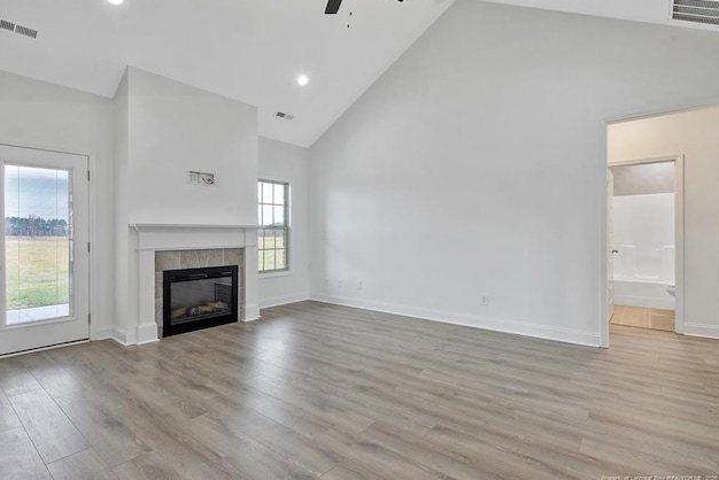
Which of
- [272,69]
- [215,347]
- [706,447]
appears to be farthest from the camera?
[272,69]

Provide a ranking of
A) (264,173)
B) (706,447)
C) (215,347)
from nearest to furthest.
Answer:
(706,447) → (215,347) → (264,173)

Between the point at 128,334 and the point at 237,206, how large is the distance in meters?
2.06

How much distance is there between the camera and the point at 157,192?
421cm

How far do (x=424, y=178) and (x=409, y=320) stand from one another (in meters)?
2.08

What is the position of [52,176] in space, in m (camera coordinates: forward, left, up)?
(3.92, 3.41, 0.71)

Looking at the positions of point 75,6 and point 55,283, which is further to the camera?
point 55,283

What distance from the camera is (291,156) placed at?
6.41 m

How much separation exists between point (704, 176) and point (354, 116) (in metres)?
4.80

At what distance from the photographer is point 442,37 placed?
16.4 feet

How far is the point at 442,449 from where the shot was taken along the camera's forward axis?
206 cm

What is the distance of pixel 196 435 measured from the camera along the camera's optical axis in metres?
2.19

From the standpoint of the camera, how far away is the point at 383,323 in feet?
16.4

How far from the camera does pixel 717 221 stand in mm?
4258

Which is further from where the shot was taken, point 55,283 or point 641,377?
point 55,283

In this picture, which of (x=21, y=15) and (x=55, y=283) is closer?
(x=21, y=15)

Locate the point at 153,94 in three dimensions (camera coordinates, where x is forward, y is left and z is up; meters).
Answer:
(4.13, 2.40, 1.69)

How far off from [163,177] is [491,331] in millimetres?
4471

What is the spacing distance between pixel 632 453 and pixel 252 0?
4951 millimetres

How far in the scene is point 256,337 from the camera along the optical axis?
4306 millimetres

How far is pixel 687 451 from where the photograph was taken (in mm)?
2054

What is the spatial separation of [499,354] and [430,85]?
374 centimetres

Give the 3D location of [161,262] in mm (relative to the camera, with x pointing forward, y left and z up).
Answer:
(4290, 2393, -270)
